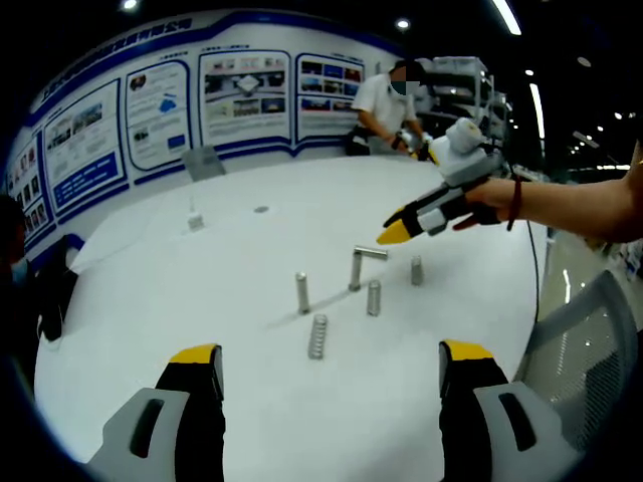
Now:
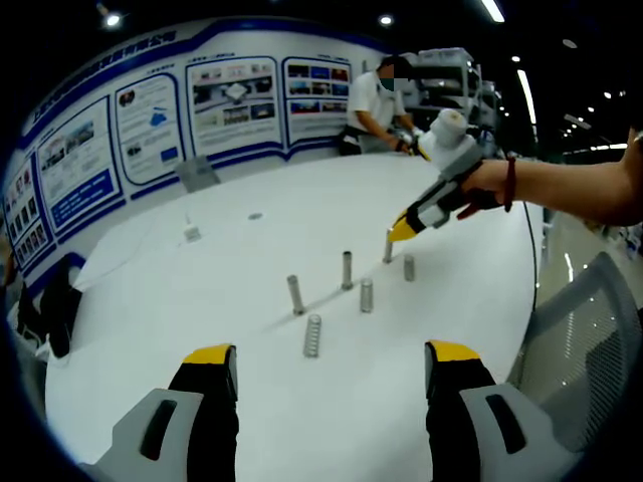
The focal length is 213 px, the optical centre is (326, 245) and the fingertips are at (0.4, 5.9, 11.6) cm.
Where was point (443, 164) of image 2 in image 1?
[450, 170]
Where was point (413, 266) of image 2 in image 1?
[420, 271]
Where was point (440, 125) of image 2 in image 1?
[457, 133]
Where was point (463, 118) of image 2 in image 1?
[478, 129]
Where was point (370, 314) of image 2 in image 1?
[376, 318]
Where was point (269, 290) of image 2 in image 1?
[274, 287]
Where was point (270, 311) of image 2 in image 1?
[274, 309]
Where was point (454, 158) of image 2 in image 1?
[463, 166]
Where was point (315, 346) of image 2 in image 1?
[320, 348]
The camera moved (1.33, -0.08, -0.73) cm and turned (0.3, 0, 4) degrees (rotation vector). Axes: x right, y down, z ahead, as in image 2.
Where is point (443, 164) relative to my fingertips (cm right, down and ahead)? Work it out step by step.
In image 1: (450, 170)
Lens distortion: too large to triangulate
Estimated depth: about 20.8 cm
Right of the camera: about 13.6 cm
Down from the camera: about -9.5 cm
Offset = (right, down, depth) - fingertips = (13.6, -9.5, 20.8) - (0.4, 5.9, 11.6) = (13.2, -15.4, 9.2) cm
Between the fingers? no
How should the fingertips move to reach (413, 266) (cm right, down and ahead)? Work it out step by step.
In image 1: (420, 271)
Lens distortion: too large to triangulate
Estimated depth: about 31.5 cm
Right of the camera: about 13.7 cm
Down from the camera: about 3.3 cm
Offset = (right, down, depth) - fingertips = (13.7, 3.3, 31.5) - (0.4, 5.9, 11.6) = (13.3, -2.6, 19.9) cm
Between the fingers? no
